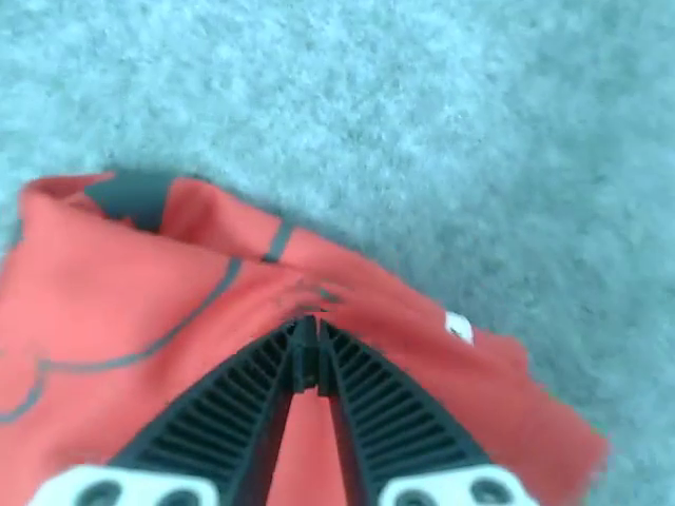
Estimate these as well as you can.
<question>Say the depth of the spot at (x=400, y=31).
a: 141 millimetres
b: 70 millimetres</question>
<answer>a</answer>
<question>what is distance of the spot at (x=218, y=151) to the camera
a: 38 millimetres
b: 140 millimetres
c: 73 millimetres</question>
<answer>b</answer>
<question>Find the depth of the spot at (x=639, y=76).
a: 153 millimetres
b: 282 millimetres
c: 83 millimetres</question>
<answer>a</answer>
<question>Please tell me whether the spot at (x=375, y=359) or the spot at (x=98, y=58) is farther from the camera.
a: the spot at (x=98, y=58)
b: the spot at (x=375, y=359)</question>
<answer>a</answer>
<question>What's the distance to the spot at (x=312, y=220) from the camera position?
a: 147 millimetres
b: 238 millimetres
c: 385 millimetres</question>
<answer>a</answer>
<question>Compute the depth of the spot at (x=109, y=35) in camera coordinates.
a: 327 millimetres
b: 132 millimetres
c: 207 millimetres
d: 515 millimetres</question>
<answer>b</answer>
<question>What is the true 3D distance from the spot at (x=218, y=151) to the spot at (x=400, y=31)?
a: 32 millimetres
b: 45 millimetres
c: 64 millimetres
d: 22 millimetres</question>
<answer>c</answer>
<question>how far is it the spot at (x=98, y=58) to the spot at (x=109, y=35)
[mm]</question>
<answer>7 millimetres</answer>
